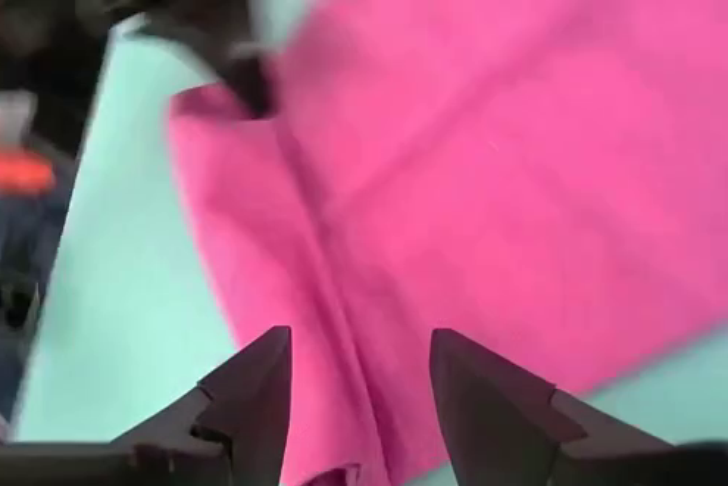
What's the straight-line gap from fingertip to the towel at (505,178)? No need to be exact.
5 inches
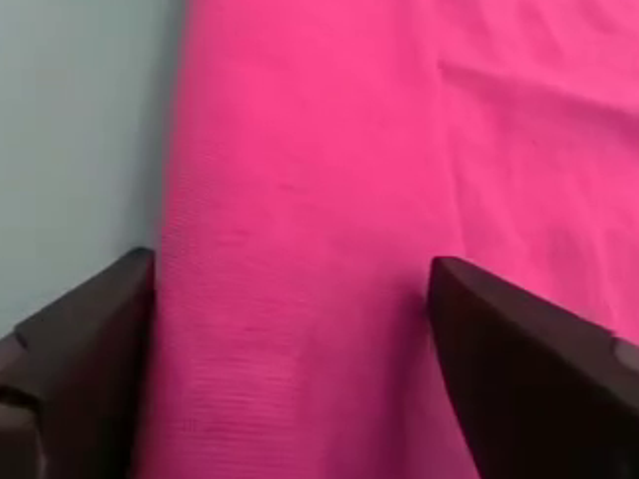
What's the straight-line gap from fingertip to the towel at (482,89)? No need to be exact.
3 inches
